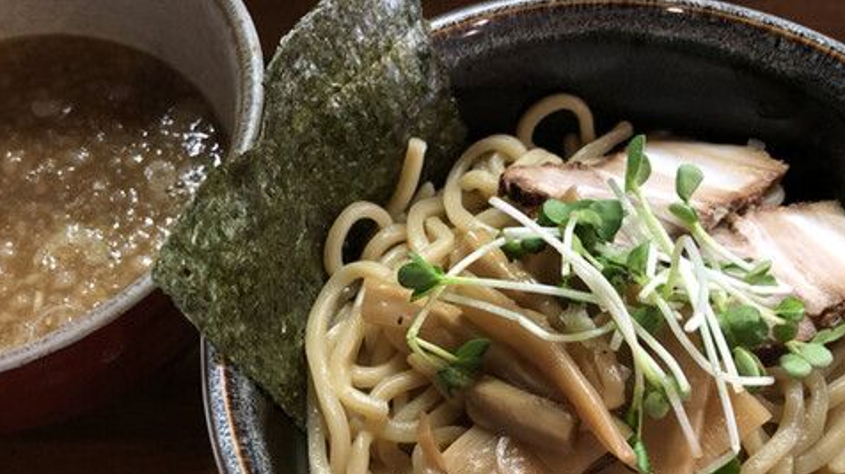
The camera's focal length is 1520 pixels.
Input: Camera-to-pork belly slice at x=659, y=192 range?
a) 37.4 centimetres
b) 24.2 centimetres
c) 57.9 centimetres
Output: a) 37.4 centimetres
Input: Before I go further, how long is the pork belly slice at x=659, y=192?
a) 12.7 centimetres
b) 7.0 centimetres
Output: b) 7.0 centimetres
